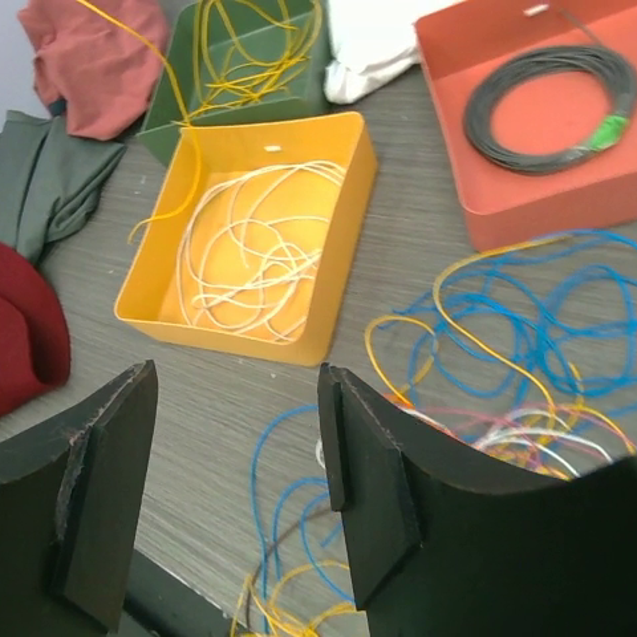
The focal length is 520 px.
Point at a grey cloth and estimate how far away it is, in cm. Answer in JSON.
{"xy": [28, 185], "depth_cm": 60.0}
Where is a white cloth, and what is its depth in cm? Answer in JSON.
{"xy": [373, 36], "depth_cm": 46.6}
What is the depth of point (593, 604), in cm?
4.1
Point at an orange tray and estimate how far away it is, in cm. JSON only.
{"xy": [474, 36], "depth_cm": 43.1}
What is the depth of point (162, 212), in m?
0.485
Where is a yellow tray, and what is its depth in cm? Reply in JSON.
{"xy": [153, 301], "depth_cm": 49.0}
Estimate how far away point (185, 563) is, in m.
0.394
